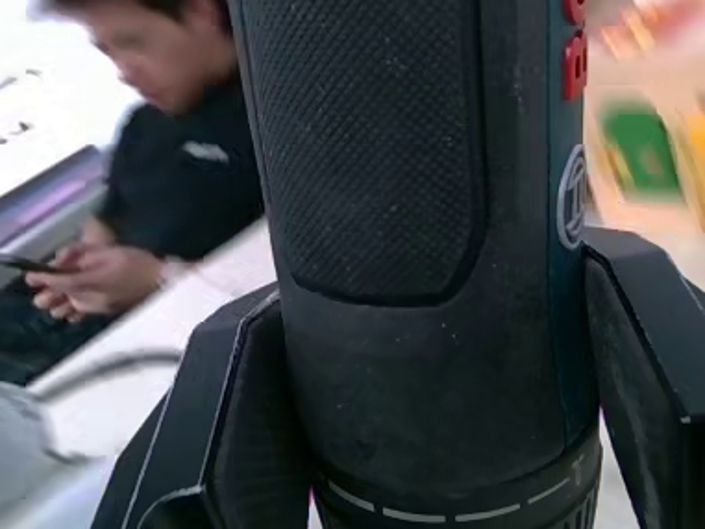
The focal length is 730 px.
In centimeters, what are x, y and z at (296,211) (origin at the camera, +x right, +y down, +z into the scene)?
(-0.5, -0.5, 7.3)

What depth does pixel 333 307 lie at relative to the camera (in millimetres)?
75

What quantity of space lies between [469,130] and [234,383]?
1.37 inches

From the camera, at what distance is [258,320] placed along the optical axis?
8.4 centimetres

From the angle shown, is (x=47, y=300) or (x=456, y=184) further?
(x=47, y=300)

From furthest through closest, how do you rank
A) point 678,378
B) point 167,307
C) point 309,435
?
1. point 167,307
2. point 309,435
3. point 678,378

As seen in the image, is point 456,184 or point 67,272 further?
point 67,272

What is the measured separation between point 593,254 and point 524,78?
0.087ft

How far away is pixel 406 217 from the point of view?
68mm

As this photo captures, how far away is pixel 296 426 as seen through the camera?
8.6 centimetres

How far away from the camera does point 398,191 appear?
0.07 m

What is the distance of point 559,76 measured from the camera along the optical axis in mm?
67

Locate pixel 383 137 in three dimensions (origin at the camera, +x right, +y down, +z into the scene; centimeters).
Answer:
(0.3, -1.2, 6.5)

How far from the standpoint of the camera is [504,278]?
0.231ft

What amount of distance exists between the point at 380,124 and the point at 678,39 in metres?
0.44

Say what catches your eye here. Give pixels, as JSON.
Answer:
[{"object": "seated person", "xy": [139, 139]}]

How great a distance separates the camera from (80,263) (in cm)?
88.0

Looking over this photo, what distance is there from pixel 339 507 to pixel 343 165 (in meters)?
0.04
